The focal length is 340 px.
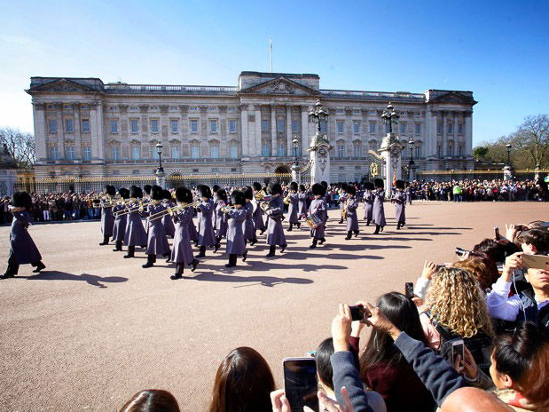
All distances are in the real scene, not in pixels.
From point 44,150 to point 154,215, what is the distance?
4548cm

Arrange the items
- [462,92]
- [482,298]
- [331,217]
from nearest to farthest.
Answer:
[482,298]
[331,217]
[462,92]

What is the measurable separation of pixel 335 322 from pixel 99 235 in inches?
578

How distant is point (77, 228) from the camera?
55.8 feet

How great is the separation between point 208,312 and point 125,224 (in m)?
6.87

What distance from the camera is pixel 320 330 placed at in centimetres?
465

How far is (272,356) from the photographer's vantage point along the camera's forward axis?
3.99 metres

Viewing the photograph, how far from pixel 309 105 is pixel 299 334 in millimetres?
50050

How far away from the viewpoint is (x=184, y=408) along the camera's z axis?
3170 mm

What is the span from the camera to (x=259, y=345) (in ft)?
14.0

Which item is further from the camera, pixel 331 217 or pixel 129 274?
pixel 331 217

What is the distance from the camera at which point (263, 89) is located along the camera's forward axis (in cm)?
4962

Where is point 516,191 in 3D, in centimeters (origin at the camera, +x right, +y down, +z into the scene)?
(2022, -123, 2868)

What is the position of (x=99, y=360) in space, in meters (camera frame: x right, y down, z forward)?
(-2.09, 1.85, 4.05)

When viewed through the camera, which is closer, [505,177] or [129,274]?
[129,274]

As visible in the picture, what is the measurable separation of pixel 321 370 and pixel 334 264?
263 inches

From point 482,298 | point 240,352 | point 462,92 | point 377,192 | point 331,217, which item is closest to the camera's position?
point 240,352

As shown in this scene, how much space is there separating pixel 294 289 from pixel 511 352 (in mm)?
4880

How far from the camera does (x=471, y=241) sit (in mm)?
10575

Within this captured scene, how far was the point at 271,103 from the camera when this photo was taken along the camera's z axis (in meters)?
50.0

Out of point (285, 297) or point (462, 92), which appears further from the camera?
point (462, 92)

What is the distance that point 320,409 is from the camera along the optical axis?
1479 mm

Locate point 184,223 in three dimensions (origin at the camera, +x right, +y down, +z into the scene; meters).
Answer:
(-2.06, 0.40, 7.78)
